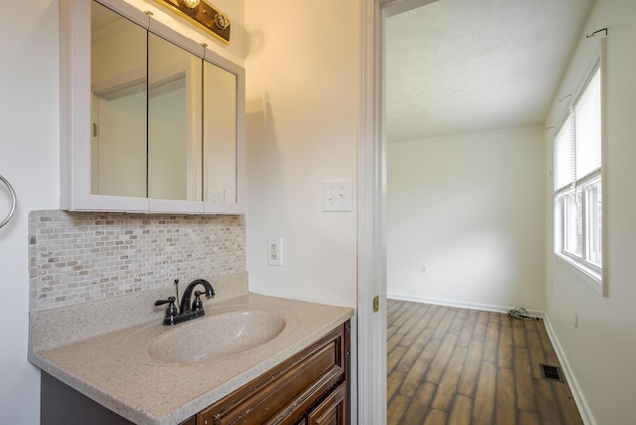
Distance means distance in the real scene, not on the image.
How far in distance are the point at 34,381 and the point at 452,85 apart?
3.35 m

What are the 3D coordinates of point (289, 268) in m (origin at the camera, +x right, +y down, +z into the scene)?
(-0.13, 0.25, 1.40)

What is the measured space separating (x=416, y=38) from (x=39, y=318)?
2.51 meters

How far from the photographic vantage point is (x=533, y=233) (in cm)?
402

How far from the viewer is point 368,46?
122 cm

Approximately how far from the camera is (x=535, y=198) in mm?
4012

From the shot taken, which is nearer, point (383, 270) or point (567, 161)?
point (383, 270)

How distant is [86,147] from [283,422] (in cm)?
96

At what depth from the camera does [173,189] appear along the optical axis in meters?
1.14

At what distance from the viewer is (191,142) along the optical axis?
1228 mm

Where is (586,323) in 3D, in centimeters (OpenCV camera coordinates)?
(178, 74, 204)

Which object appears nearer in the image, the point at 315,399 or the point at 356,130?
the point at 315,399

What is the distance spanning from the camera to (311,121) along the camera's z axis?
134 centimetres

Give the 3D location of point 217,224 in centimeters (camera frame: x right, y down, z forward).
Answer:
(-45, 5, 136)

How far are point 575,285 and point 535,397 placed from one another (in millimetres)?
891

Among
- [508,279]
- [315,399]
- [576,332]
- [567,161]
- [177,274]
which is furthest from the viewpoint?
[508,279]

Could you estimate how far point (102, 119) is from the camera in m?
0.94

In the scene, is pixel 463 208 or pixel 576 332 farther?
pixel 463 208

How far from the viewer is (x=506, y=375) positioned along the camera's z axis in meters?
2.52

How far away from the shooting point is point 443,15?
1.95m

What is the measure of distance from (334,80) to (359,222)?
61 cm

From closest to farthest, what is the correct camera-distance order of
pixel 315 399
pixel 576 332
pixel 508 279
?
pixel 315 399, pixel 576 332, pixel 508 279

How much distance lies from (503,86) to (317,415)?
3.19m
